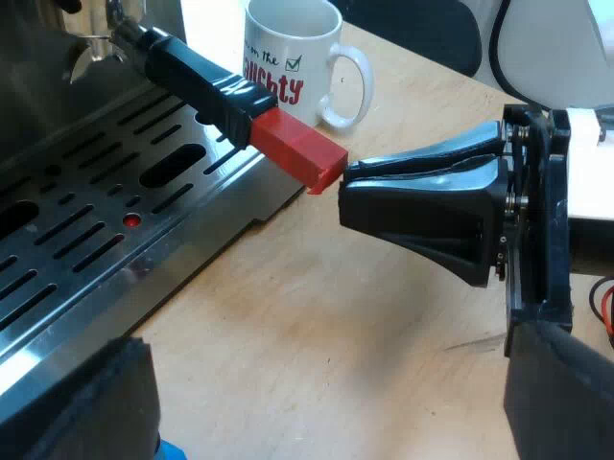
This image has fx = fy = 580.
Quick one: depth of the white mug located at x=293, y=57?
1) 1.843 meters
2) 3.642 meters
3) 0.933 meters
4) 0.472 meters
4)
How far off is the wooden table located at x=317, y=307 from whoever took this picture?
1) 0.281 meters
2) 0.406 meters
2)
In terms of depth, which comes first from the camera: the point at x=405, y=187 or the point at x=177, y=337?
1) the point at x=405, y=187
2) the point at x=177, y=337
1)
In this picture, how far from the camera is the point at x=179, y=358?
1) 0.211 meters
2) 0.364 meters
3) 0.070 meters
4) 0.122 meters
2)
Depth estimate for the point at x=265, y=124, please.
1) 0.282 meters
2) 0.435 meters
1)
